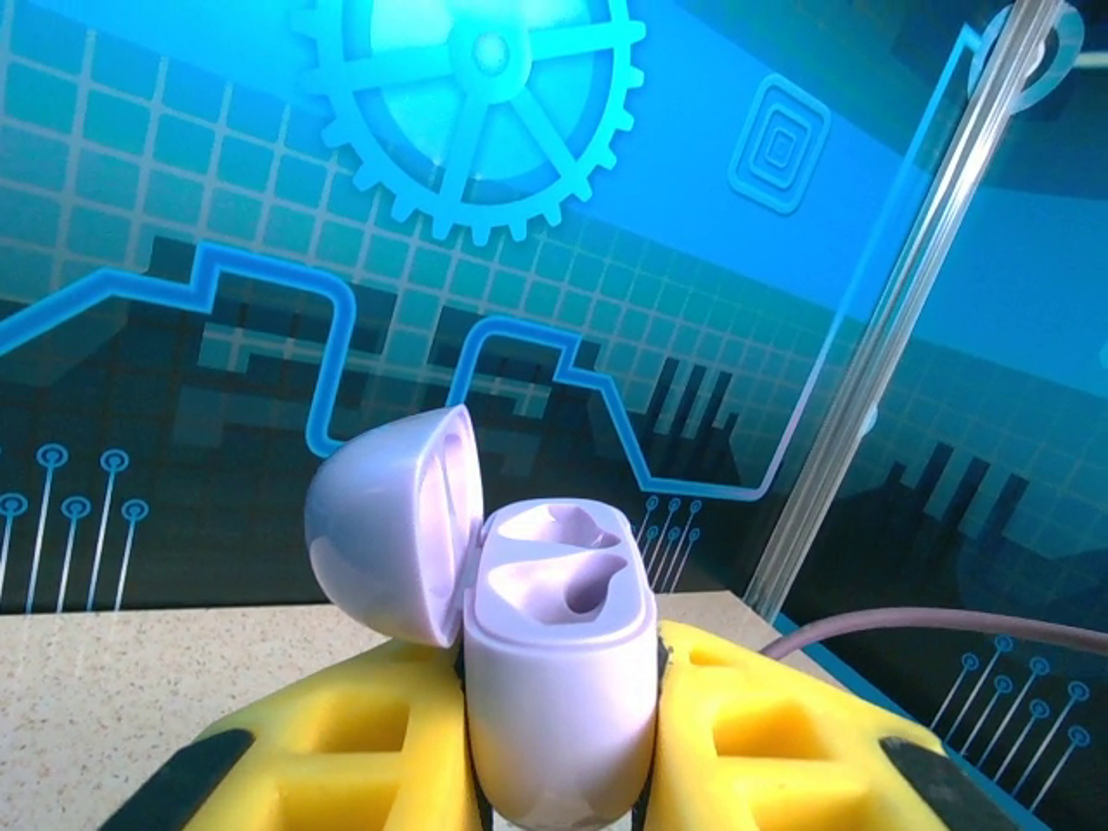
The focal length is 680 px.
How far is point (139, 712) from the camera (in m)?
0.441
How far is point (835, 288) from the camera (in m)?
0.819
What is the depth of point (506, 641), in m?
0.067
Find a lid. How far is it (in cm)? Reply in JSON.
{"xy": [393, 511], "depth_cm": 7.2}
